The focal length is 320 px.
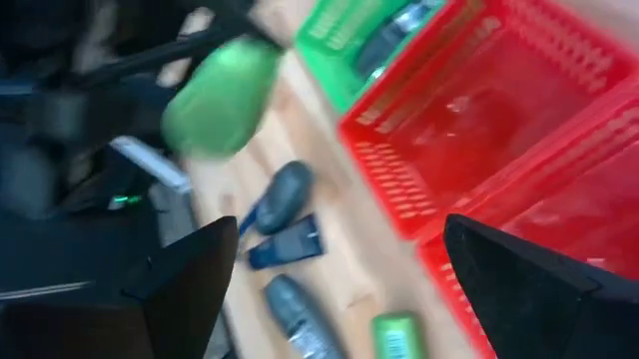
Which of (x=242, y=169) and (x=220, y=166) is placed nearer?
(x=242, y=169)

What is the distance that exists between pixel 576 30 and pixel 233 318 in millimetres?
457

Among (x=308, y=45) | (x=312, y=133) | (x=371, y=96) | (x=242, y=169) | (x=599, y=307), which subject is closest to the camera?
(x=599, y=307)

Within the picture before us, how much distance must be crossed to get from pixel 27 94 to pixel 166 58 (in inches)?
15.54

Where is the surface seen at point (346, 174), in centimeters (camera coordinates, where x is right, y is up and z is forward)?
(3.0, 0.5, 33.1)

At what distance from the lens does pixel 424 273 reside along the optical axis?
26.5 centimetres

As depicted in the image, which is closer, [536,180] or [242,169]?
[536,180]

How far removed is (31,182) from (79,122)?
0.04 m

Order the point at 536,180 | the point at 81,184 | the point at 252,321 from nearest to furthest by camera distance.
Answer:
the point at 81,184 < the point at 536,180 < the point at 252,321

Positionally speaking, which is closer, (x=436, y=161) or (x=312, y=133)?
(x=436, y=161)

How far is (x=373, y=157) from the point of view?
26.3 centimetres

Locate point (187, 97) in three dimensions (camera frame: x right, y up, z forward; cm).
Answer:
(-3.6, 2.2, 8.9)

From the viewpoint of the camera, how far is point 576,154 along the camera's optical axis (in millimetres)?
175

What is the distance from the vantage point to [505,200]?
197 millimetres

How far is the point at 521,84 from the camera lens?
228 mm

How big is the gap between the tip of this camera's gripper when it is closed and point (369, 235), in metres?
0.20

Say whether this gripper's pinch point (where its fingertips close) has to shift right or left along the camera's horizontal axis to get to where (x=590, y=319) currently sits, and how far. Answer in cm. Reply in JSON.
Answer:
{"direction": "right", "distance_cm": 4.2}

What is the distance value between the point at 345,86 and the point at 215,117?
232mm

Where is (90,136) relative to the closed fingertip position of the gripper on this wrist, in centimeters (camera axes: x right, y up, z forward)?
(-10.9, 3.7, 3.0)

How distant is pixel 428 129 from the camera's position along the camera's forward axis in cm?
27.3

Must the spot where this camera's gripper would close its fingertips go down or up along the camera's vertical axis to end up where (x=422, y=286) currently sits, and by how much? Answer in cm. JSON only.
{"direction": "down", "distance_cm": 7.0}

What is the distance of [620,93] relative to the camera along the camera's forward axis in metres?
0.15

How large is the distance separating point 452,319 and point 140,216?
69.3cm

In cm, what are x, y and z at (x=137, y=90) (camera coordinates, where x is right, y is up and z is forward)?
(-8.4, 4.1, 15.1)

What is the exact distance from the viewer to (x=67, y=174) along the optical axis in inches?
5.84

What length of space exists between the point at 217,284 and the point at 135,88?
0.11 m

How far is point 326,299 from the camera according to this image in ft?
1.09
